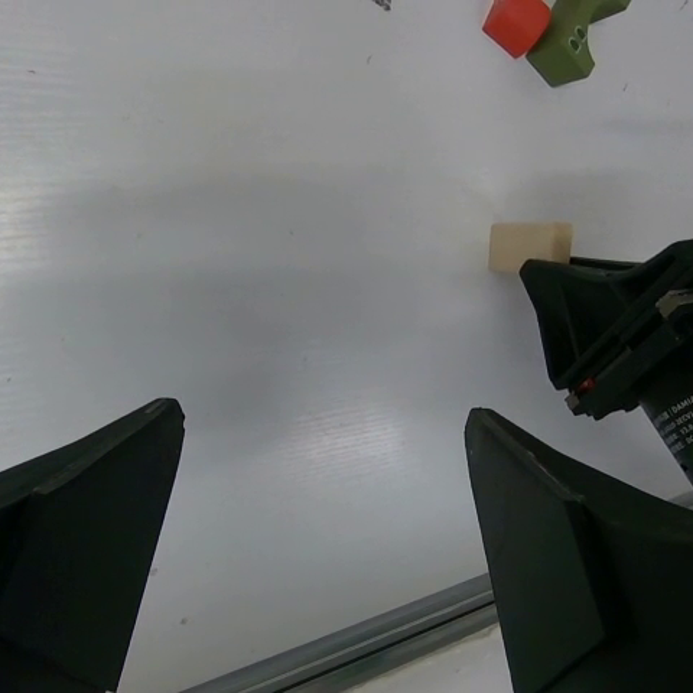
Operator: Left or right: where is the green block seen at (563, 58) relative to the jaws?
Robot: right
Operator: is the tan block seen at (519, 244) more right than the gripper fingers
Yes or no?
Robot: yes
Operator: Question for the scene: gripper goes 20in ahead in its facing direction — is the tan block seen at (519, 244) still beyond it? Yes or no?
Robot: no
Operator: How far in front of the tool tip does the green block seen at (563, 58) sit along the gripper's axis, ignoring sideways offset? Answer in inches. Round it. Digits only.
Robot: 11
